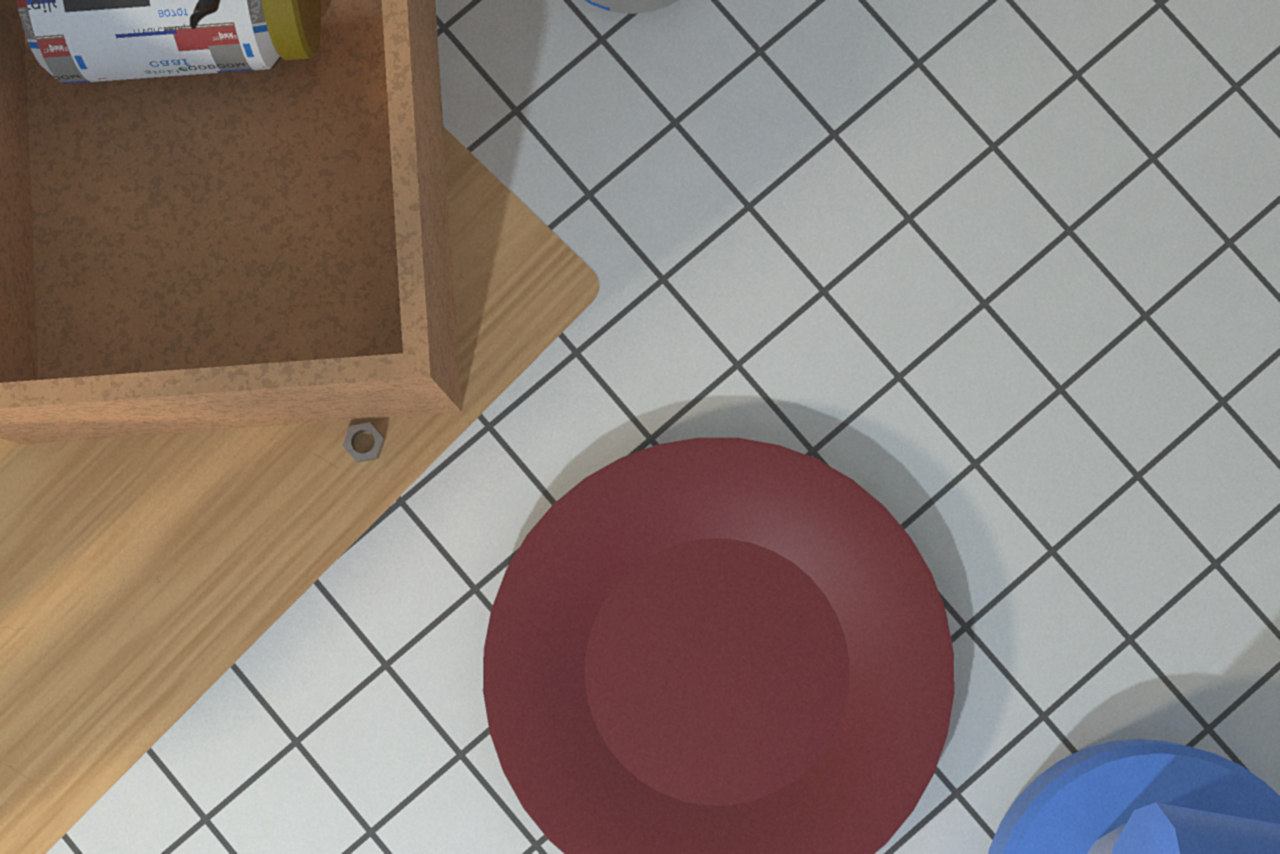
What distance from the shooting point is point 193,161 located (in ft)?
2.676

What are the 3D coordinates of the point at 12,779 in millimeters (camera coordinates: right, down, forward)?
(-279, 157, 790)

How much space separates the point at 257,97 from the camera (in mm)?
819

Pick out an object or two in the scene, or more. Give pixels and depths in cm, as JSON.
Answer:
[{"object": "plate", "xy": [718, 659], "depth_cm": 79.1}]

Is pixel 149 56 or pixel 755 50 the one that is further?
pixel 755 50

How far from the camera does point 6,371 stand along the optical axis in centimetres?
76.5

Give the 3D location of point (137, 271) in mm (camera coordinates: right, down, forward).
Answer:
(-229, -71, 810)

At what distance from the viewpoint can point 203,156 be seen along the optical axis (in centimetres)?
81.6

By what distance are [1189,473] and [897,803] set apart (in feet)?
0.656

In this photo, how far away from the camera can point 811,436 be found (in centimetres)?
80.6

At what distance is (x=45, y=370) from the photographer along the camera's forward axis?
0.806 m

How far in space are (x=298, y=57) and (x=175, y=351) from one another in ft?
0.472

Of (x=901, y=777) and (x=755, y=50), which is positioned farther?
(x=755, y=50)

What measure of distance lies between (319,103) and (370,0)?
54 mm

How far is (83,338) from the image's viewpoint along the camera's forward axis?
807 mm

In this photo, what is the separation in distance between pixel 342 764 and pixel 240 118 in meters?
0.298

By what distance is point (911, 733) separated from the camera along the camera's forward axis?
778mm
